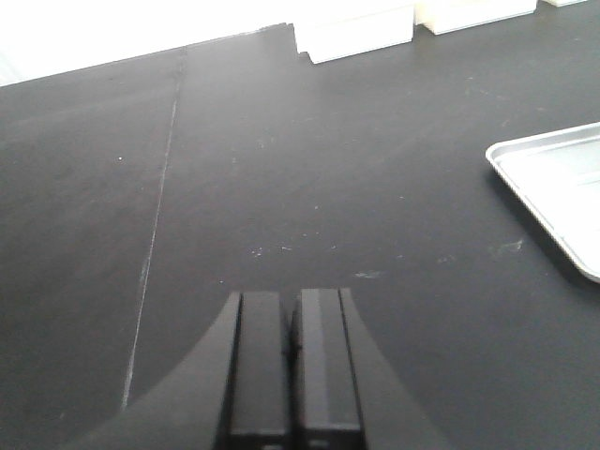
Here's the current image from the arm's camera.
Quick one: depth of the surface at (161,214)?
394 millimetres
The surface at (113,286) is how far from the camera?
334 millimetres
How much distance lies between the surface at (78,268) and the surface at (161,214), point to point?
77 millimetres
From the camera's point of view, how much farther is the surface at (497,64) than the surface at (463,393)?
267 millimetres
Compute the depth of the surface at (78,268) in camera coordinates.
357 millimetres
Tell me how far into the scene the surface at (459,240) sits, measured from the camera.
304 millimetres
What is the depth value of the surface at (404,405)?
73 millimetres
